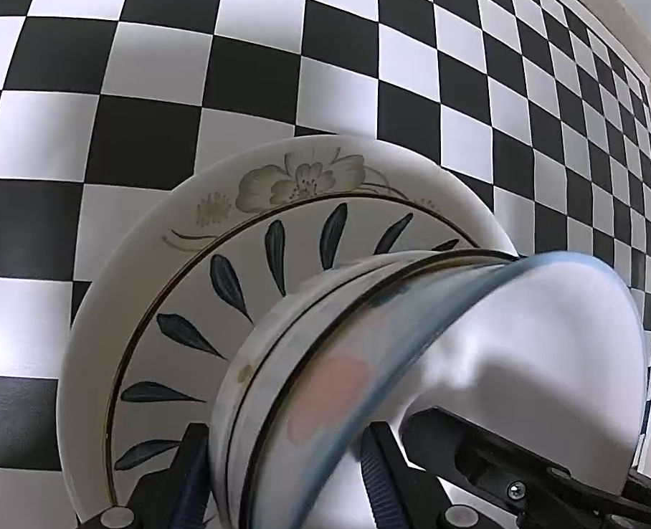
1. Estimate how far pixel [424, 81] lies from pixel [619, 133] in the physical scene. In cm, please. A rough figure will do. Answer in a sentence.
From pixel [619, 133] to pixel [424, 81] it is 27 centimetres.
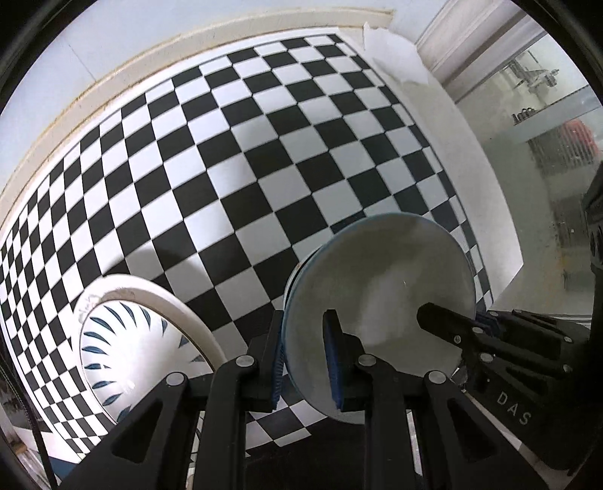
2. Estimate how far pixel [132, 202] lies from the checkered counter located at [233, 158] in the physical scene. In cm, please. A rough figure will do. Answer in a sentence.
From the checkered counter located at [233, 158] to pixel [132, 202] it is 13 centimetres.
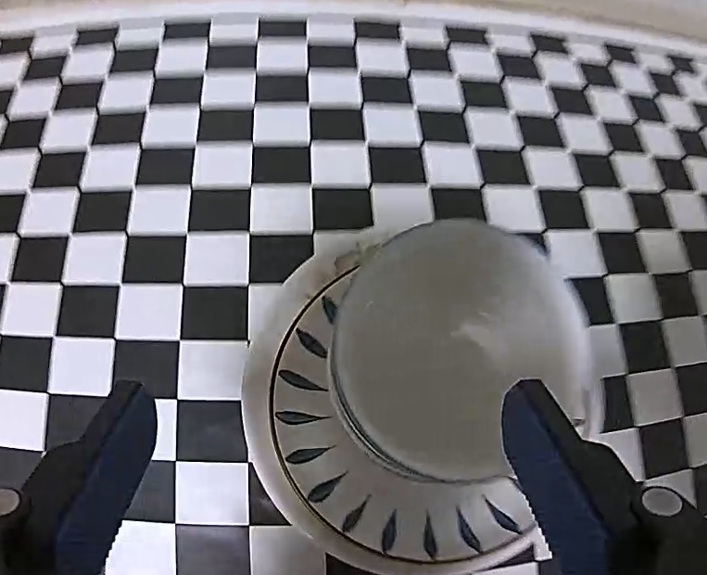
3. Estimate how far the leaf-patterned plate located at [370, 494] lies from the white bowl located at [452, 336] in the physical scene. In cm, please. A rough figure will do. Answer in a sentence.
From the white bowl located at [452, 336] to the leaf-patterned plate located at [370, 494] it is 11 centimetres.
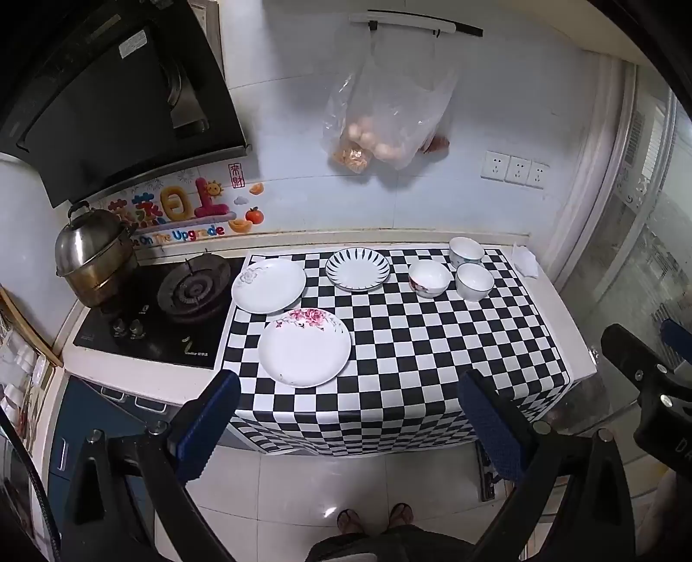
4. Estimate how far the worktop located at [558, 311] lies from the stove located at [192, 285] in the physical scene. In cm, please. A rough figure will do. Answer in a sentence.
From the stove located at [192, 285] to the worktop located at [558, 311] it is 110 centimetres.
